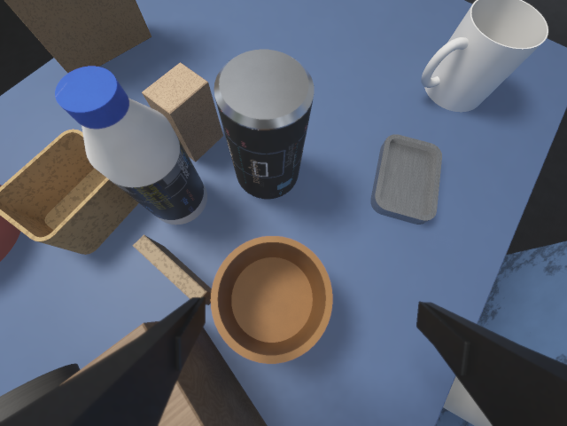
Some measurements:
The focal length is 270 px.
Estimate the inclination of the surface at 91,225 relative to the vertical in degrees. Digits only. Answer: 0
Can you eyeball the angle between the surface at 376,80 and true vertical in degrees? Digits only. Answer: 90
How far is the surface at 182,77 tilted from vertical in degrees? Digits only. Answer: 90
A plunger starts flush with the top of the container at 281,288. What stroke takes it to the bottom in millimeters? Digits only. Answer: 55
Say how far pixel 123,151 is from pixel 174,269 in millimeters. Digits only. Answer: 94
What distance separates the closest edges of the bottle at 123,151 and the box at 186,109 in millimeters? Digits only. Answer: 15
